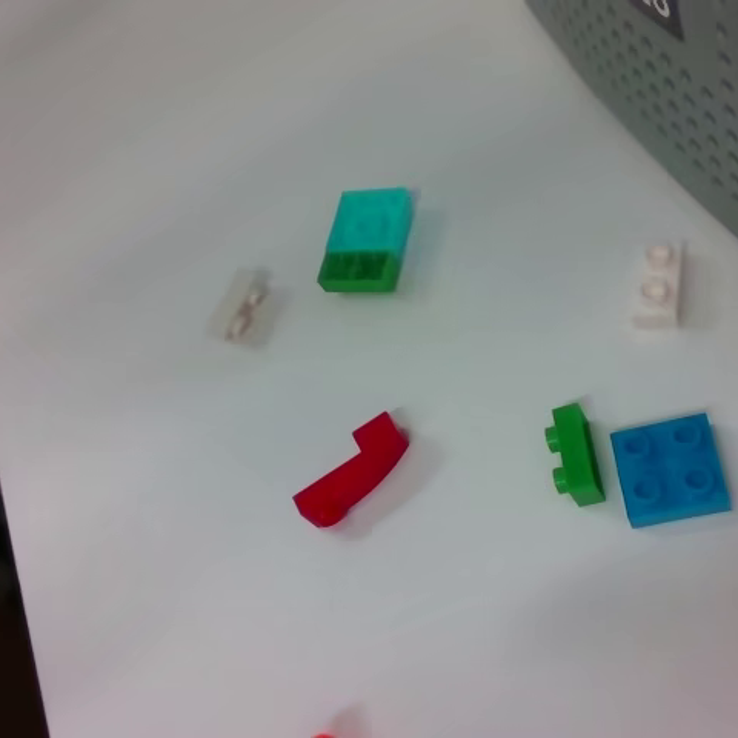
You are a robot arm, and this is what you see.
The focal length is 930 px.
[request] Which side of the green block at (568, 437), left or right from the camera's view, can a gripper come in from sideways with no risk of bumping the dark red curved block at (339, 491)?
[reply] Right.
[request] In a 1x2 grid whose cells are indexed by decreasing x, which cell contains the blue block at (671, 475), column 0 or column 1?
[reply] Column 0.
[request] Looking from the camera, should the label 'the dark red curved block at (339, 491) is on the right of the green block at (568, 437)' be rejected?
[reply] Yes.
